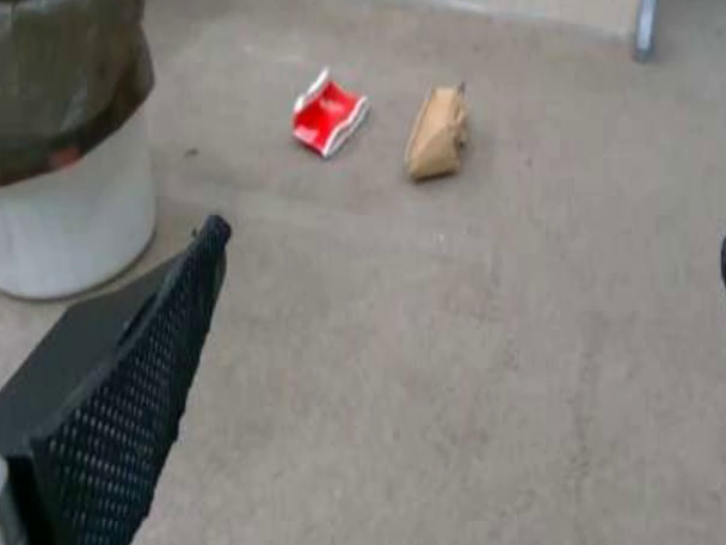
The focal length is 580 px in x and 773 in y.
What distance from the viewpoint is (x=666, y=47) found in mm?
1340

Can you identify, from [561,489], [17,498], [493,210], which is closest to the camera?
[17,498]

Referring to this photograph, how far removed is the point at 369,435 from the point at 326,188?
0.382m

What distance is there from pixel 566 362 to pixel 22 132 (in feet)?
1.907

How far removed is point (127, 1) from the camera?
0.653 meters

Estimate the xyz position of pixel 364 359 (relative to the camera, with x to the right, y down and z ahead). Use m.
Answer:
(0.004, 0.072, 0.652)

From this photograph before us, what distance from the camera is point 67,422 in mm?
77

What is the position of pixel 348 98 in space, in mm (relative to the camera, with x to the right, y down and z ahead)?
(-23, -230, 1045)

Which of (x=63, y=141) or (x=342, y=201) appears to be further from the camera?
(x=342, y=201)

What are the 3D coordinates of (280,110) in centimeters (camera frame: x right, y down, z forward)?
(-14.4, -21.7, 106.9)

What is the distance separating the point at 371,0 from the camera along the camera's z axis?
150.9 centimetres

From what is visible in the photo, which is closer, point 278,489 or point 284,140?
point 278,489

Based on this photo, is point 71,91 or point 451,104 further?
point 451,104

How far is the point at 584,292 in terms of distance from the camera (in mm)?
720

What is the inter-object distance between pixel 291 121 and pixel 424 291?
0.428 m

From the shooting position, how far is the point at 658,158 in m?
0.961

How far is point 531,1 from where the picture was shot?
4.660 ft

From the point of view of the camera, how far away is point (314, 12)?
1.424m

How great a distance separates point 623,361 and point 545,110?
21.48 inches

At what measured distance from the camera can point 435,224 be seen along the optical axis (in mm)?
826

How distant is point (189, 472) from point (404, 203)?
0.432 metres

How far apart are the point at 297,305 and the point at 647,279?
0.454 m

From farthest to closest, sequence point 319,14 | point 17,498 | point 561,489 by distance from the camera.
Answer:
1. point 319,14
2. point 561,489
3. point 17,498
